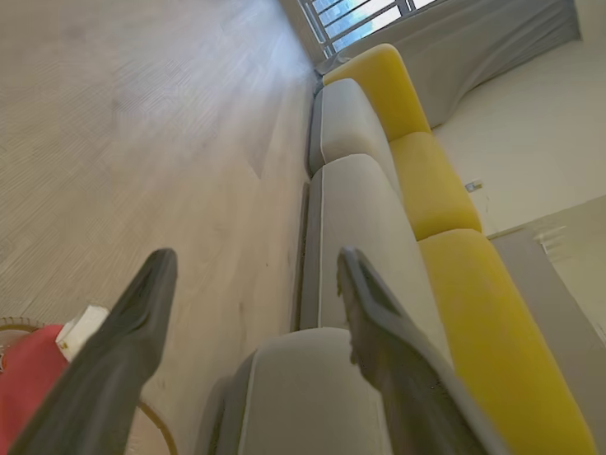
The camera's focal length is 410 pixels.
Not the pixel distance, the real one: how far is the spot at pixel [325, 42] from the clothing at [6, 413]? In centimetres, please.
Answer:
Around 378.7 cm.
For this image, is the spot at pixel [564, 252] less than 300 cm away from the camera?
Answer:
Yes.
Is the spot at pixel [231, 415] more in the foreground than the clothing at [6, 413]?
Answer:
No.
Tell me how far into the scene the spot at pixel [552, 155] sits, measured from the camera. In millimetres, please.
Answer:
Around 2580 mm.
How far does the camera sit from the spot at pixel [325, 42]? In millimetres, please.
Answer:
Around 3613 mm.
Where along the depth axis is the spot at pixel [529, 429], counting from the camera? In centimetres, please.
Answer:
Around 124.8 cm.
